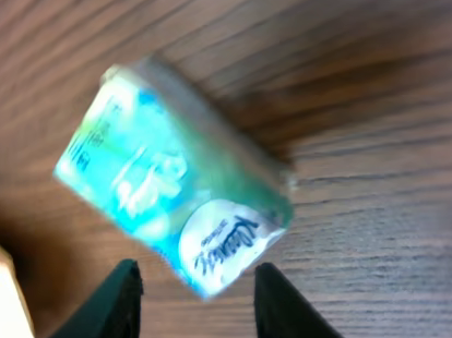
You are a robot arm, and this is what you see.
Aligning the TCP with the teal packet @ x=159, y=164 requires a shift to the left.
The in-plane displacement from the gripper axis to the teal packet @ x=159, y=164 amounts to 13 millimeters to the left and 25 millimeters up.
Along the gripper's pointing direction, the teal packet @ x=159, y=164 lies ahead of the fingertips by 18 millimeters.
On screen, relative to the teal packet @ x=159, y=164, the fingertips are lower.
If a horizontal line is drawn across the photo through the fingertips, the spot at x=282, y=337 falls below it.
